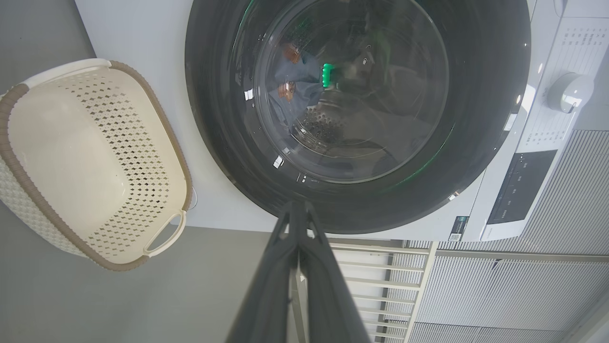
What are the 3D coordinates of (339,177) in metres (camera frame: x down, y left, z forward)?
(0.020, -0.062, 0.413)

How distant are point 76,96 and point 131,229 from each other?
0.801 feet

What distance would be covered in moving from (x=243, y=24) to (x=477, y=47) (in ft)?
0.99

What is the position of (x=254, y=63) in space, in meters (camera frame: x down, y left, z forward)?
(-0.162, 0.078, 0.360)

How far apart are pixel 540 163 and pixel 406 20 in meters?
0.30

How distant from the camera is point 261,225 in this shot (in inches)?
20.34

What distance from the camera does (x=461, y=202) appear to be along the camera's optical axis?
0.39 m

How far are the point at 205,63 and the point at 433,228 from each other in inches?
18.90

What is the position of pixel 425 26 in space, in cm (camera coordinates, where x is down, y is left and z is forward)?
(-18.7, -16.0, 30.0)

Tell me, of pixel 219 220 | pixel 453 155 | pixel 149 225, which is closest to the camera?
pixel 453 155

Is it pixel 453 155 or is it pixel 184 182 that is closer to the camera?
pixel 453 155

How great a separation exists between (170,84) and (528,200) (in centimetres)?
64.1

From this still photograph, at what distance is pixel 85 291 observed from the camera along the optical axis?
38.7cm

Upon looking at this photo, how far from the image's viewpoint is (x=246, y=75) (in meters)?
0.36

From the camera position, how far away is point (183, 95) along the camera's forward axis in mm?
404

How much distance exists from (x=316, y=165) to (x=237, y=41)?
0.24 m

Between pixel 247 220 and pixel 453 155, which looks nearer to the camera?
pixel 453 155

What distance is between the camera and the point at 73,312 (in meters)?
0.37

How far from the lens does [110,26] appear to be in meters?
0.37

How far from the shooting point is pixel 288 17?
0.34 m

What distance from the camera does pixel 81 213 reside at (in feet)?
1.29

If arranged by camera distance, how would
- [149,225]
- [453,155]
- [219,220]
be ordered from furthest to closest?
[219,220] → [149,225] → [453,155]

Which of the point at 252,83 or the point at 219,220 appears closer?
the point at 252,83
